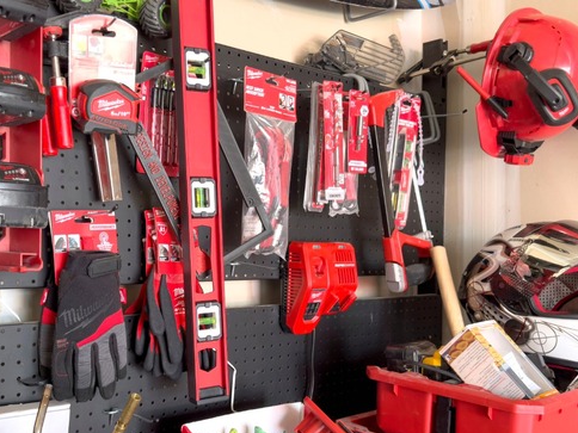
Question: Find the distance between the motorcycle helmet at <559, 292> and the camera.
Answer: 1441 millimeters

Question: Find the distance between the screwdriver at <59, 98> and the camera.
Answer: 1203 millimeters

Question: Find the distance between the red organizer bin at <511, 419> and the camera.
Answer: 1195 millimeters

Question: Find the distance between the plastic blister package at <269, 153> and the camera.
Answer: 1483 millimeters

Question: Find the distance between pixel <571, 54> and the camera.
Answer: 1471 millimeters

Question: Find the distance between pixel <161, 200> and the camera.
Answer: 1315 millimeters

